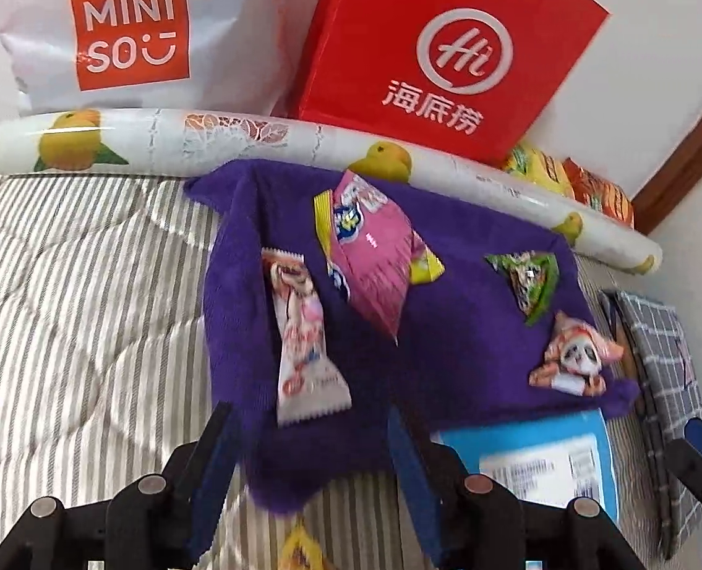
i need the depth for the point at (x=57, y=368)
I'd estimate 17.0 centimetres.
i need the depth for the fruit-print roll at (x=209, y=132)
I'd estimate 24.6 centimetres.
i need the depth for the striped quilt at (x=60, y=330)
I'd estimate 18.3 centimetres.
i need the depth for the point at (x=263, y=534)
I'd estimate 16.6 centimetres.
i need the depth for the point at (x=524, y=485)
I'd estimate 17.0 centimetres.
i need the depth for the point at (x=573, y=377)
I'd estimate 26.5 centimetres.
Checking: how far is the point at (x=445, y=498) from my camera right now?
The depth is 7.1 centimetres.
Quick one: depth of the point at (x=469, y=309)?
30.8 centimetres.
